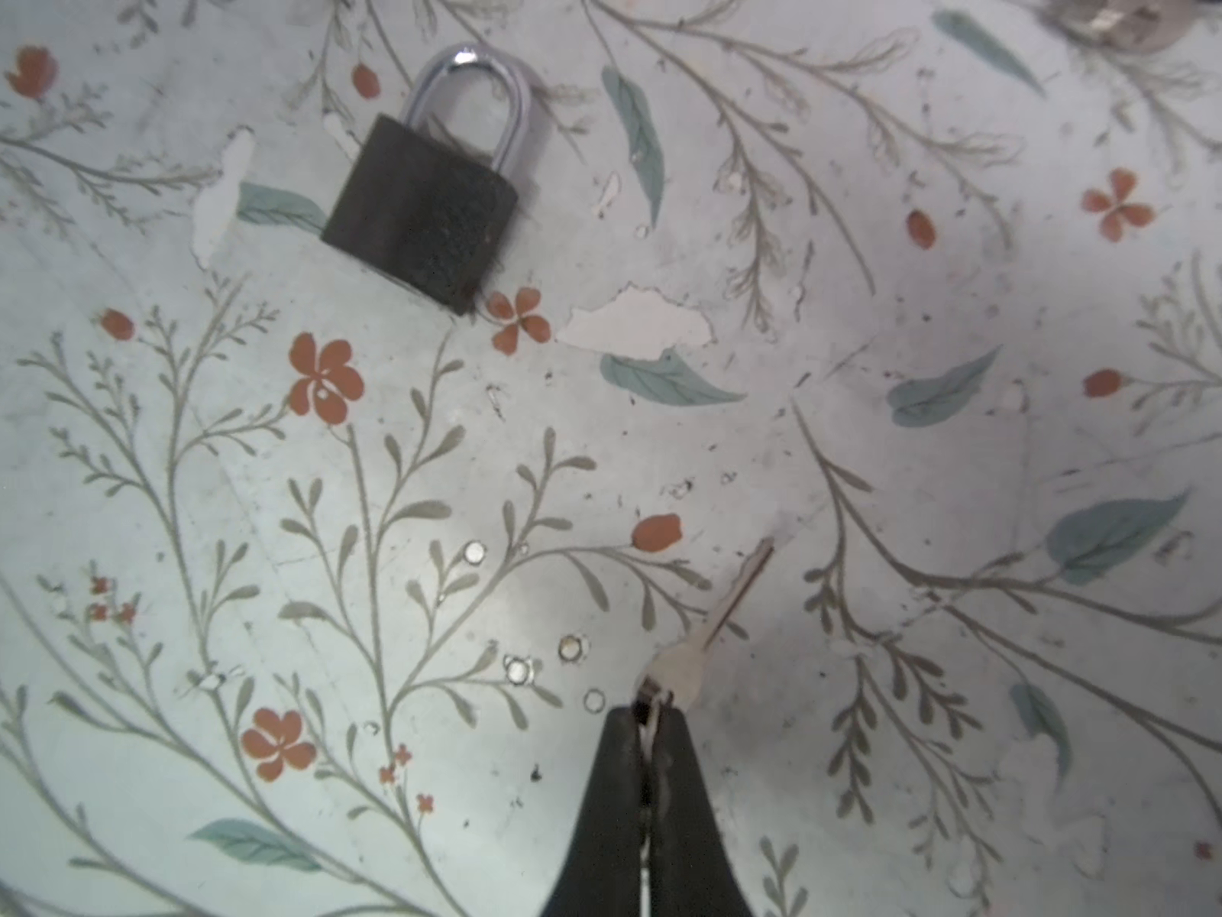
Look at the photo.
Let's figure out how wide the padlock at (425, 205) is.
about 3.2 cm
